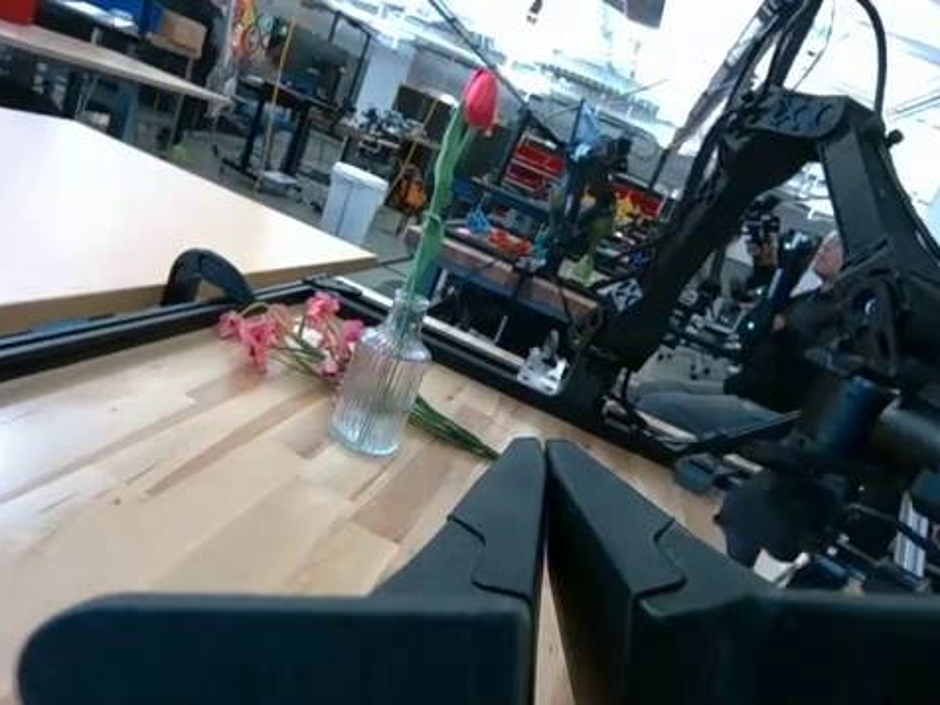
Prompt: How far does the hand have to reach forward to get level with the ribbed vase at x=378, y=386? Use cm.
Response: 35.3

Prompt: How far does the red flower at x=480, y=95 sit to either side of the jaws? Use cm.
Response: 1.9 left

Prompt: How far forward must the end effector still travel before its fingertips draw level with the red flower at x=480, y=95? Use cm.
Response: 44.0

Prompt: Is the ribbed vase at x=378, y=386 left or right of the gripper, and by how much? Use cm.
Response: 9.6 left

Prompt: vertical offset, wrist-cam image, gripper line to the red flower at x=480, y=95
Use cm.
Response: 8.0 up

